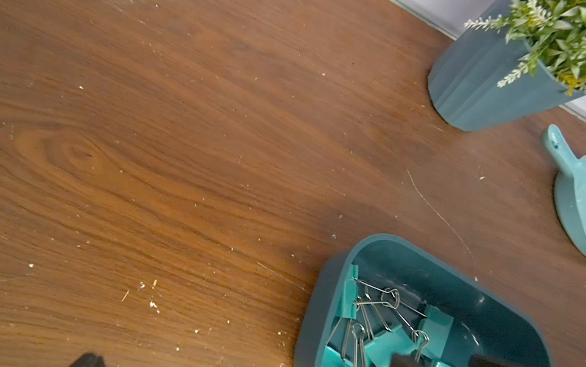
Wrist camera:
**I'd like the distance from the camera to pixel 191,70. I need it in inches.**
12.2 inches

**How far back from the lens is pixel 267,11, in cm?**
37.5 centimetres

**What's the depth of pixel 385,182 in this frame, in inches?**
15.3 inches

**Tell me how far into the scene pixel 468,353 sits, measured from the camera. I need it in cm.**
37.8 centimetres

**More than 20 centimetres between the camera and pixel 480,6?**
yes

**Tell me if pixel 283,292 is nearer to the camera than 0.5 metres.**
yes

